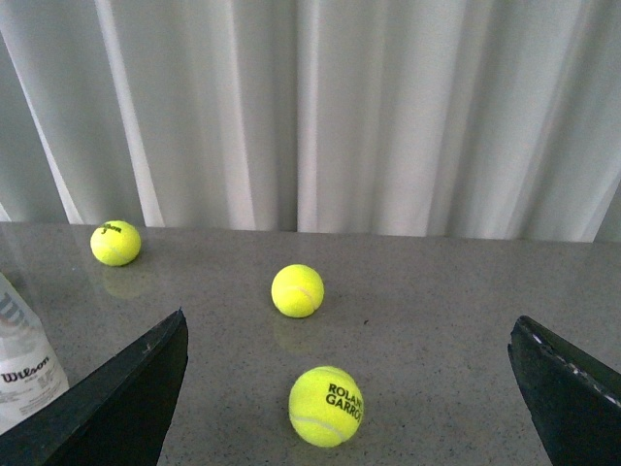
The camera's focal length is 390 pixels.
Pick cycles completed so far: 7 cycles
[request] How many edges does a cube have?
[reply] 12 edges
[request] Compute the depth of the ball at (326, 406) in camera coordinates.
[reply] Looks like 32.8 centimeters.
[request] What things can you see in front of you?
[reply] I can see three tennis balls, a whitish object with lettering at the left edge, a dark grey surface and a curtain behind it.
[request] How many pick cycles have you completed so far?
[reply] 7 cycles
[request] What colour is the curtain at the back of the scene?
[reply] Light grey
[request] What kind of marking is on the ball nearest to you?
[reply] Dark printed capital letters
